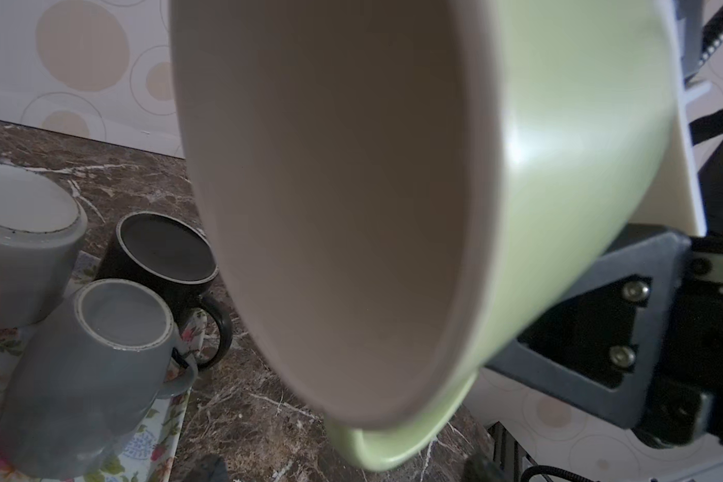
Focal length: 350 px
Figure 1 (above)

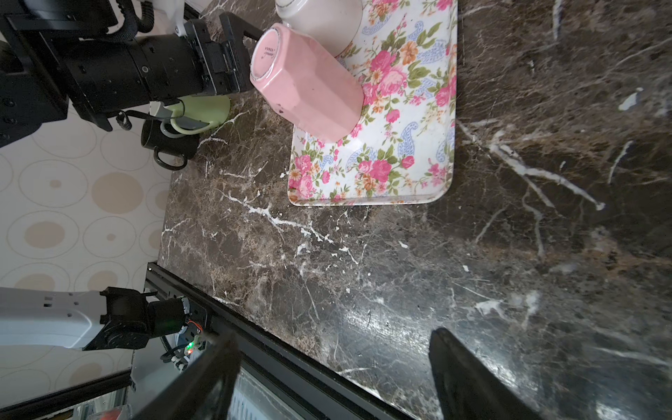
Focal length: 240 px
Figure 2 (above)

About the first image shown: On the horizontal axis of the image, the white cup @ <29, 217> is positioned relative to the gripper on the left.
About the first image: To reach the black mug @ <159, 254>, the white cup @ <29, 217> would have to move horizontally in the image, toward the right.
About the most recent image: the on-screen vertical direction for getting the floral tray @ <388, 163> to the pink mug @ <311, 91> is up
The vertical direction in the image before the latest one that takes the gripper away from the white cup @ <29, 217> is down.
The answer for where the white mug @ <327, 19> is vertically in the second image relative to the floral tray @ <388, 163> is up.
